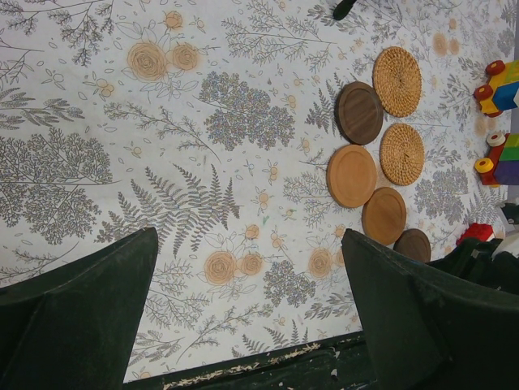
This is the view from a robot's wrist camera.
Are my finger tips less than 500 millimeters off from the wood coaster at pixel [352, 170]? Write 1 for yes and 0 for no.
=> 1
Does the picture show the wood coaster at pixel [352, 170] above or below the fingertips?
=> The wood coaster at pixel [352, 170] appears above the fingertips in the picture.
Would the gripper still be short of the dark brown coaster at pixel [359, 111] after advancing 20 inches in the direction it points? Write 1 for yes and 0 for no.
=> 0
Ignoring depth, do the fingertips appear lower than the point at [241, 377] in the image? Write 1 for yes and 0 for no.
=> 0.
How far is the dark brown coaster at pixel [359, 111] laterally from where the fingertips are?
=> 0.152 meters to the right to line up with the dark brown coaster at pixel [359, 111].
